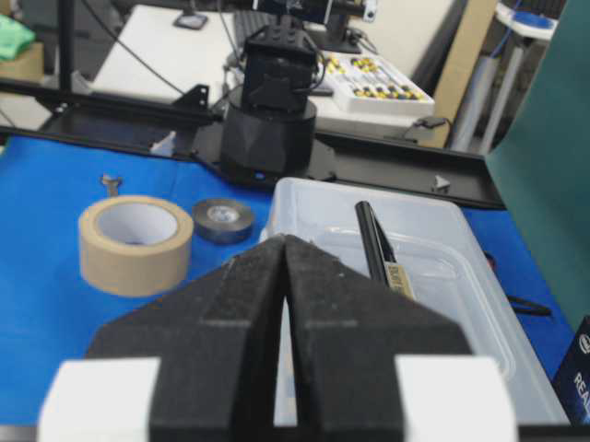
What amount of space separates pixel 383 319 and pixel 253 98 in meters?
0.64

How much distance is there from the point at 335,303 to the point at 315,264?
0.03 m

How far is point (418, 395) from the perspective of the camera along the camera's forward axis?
0.08 m

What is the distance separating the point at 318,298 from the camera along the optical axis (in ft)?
0.33

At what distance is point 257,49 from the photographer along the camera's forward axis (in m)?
0.67

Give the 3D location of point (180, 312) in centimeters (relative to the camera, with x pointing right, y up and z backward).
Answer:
(-1.8, -1.3, -9.6)

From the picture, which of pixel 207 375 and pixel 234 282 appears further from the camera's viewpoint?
pixel 234 282

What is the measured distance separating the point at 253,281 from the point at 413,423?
0.152 ft

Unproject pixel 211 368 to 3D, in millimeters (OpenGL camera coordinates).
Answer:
(-11, -19, -80)

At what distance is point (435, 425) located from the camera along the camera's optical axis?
7.8cm

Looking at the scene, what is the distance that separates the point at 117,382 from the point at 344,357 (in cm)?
3.0

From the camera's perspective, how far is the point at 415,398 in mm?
78

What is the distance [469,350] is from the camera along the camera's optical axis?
0.267 ft

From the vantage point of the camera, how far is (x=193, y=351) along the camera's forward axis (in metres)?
0.08

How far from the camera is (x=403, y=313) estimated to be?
9.4 centimetres

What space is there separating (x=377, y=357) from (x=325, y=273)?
0.132 feet

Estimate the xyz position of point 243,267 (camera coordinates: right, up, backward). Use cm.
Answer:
(-1.0, -0.8, -12.4)

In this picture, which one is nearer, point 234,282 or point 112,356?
point 112,356

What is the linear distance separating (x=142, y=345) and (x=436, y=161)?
35.63 inches

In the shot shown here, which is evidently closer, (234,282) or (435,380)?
(435,380)

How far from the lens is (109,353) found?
0.08 metres
